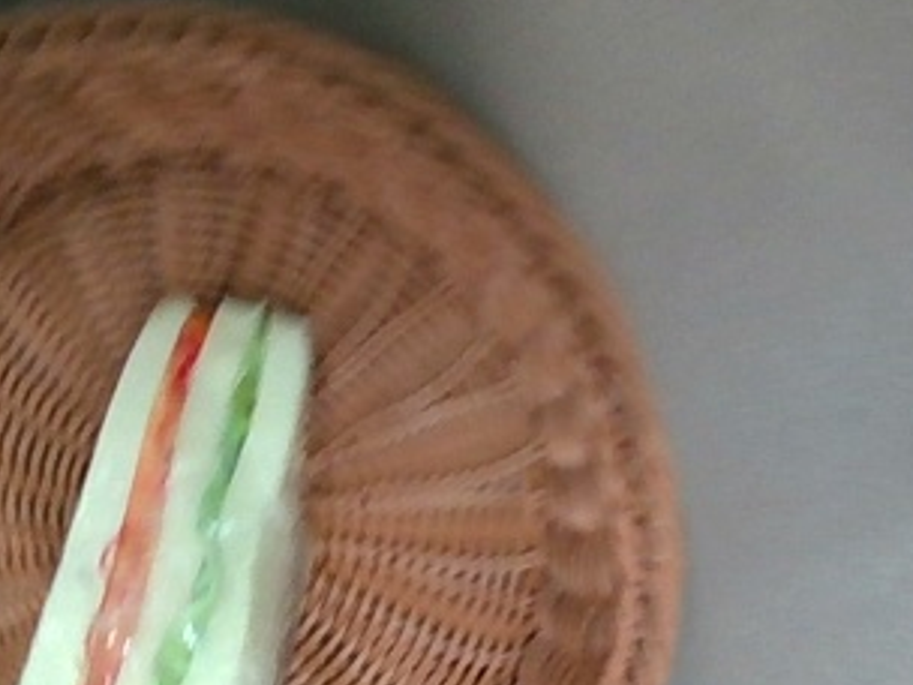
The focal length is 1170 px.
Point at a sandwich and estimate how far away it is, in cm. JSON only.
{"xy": [157, 581], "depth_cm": 29.1}
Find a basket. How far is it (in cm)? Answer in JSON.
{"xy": [464, 593], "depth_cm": 36.0}
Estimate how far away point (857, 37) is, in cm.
33.1
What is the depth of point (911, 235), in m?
0.340
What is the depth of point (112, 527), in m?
0.298
